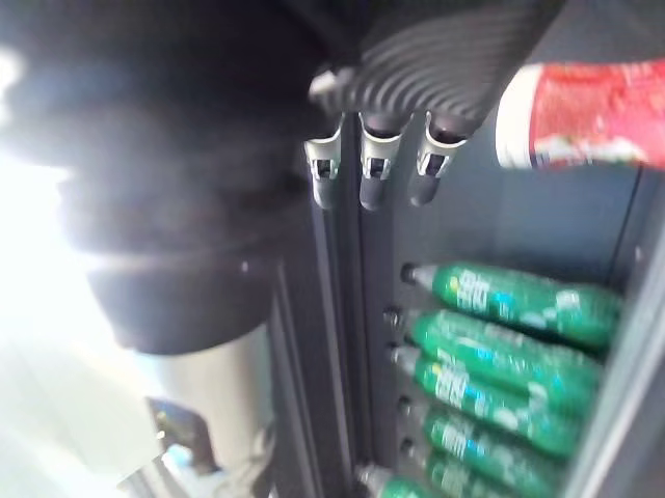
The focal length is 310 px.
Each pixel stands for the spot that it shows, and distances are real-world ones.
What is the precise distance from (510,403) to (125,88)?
1.133 feet

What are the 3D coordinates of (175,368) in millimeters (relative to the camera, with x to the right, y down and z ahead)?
(-33, 24, 69)

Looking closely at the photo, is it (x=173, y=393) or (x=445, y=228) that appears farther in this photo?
(x=445, y=228)

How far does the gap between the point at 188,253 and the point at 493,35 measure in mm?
66

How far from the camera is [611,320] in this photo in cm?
26.1

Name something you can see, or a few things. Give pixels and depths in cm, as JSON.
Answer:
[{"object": "green bottles", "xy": [488, 348], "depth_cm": 29.3}]

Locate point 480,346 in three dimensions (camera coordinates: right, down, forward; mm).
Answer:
(147, 83, 297)

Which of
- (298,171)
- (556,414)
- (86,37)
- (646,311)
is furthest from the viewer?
(556,414)

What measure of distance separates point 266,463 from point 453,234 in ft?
1.228

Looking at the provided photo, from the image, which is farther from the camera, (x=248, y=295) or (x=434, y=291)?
(x=434, y=291)

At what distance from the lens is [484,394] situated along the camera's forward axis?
0.981 ft

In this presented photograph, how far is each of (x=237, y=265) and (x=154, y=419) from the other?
4.6 cm

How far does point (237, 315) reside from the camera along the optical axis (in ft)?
0.228

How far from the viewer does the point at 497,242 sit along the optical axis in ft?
1.259

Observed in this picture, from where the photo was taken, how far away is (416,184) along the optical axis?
0.144m

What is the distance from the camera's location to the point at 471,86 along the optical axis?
66 mm

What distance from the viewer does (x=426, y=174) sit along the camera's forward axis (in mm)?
134

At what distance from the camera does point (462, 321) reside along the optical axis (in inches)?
12.65
